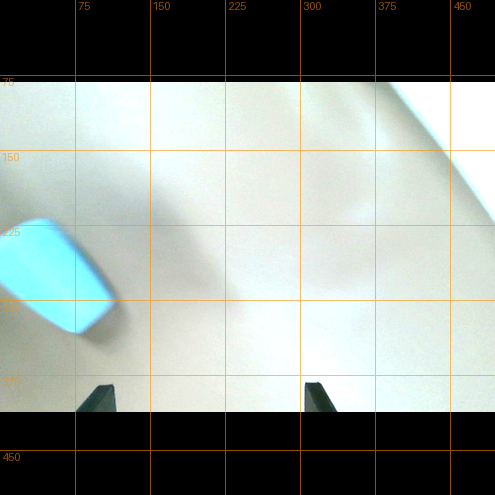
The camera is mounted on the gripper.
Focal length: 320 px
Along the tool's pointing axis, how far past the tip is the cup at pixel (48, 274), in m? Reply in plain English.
Still 0.143 meters.
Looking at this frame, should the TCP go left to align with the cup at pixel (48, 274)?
Yep
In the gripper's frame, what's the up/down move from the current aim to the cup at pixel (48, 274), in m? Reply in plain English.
Shift 0.041 meters up to line up.
